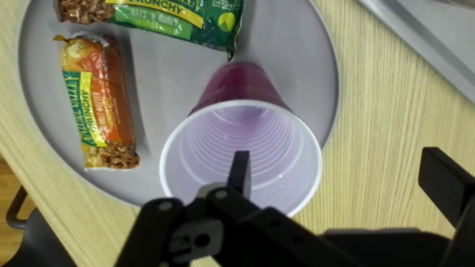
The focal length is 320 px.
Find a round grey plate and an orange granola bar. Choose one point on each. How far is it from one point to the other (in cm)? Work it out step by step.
Round grey plate: at (169, 68), depth ≈ 26.8 cm
Orange granola bar: at (101, 99), depth ≈ 24.4 cm
Gap across the image ≈ 5.3 cm
Depth gap = 26.8 - 24.4 = 2.4 cm
Distance = √(gap across the image² + depth gap²) = √(5.3² + 2.4²) = 5.8 cm
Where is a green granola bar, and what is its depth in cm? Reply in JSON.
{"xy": [166, 11], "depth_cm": 22.1}
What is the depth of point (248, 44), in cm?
26.3
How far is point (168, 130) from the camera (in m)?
0.296
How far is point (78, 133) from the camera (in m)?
0.286
